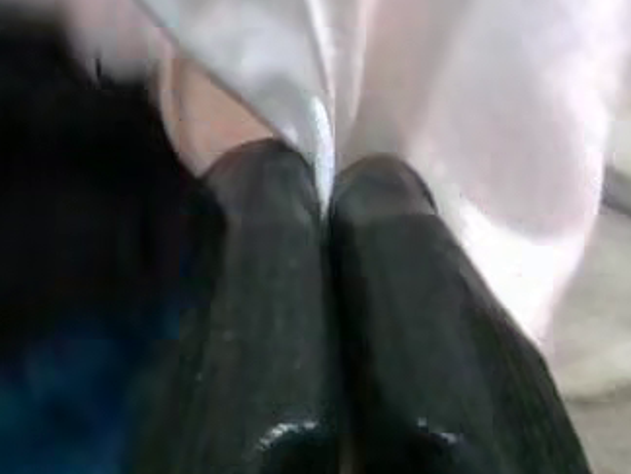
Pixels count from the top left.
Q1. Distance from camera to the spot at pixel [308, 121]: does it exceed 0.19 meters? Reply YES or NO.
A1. NO

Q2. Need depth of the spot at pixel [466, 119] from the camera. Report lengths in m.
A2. Estimated at 0.105 meters.

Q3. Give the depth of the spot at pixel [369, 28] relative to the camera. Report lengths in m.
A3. Close to 0.097 meters.

